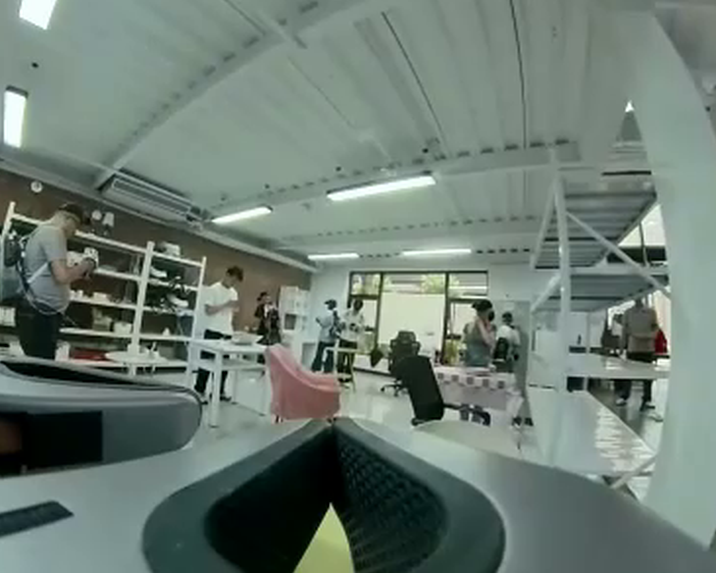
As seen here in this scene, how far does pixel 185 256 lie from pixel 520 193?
201.46 inches

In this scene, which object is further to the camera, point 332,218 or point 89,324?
point 332,218

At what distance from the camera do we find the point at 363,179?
332.5 cm

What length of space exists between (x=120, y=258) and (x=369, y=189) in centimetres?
367.4

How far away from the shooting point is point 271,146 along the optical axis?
2.885 metres

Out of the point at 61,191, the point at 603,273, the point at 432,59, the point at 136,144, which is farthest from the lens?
the point at 61,191

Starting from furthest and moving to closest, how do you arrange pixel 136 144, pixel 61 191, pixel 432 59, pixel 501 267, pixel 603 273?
1. pixel 501 267
2. pixel 61 191
3. pixel 136 144
4. pixel 432 59
5. pixel 603 273

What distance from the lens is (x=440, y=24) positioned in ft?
4.600

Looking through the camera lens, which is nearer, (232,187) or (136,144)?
(136,144)

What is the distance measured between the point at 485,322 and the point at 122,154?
4.595 meters

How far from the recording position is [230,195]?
4111 millimetres

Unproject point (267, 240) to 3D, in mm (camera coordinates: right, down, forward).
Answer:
(-1810, -927, 5730)

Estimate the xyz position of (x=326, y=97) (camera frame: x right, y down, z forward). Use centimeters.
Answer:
(-23.2, -153.0, 212.8)

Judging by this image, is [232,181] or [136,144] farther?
[232,181]

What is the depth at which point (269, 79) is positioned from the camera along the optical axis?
6.350 ft

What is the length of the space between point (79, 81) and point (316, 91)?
218.8 centimetres

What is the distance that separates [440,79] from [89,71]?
2.878 metres

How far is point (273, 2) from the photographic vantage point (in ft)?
4.176

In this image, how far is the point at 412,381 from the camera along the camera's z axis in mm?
1731

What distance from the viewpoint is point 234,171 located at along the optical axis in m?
3.435

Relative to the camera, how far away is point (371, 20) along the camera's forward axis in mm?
1416

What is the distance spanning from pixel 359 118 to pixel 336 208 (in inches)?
85.09

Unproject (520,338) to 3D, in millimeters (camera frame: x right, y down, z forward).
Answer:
(2828, 909, 4842)
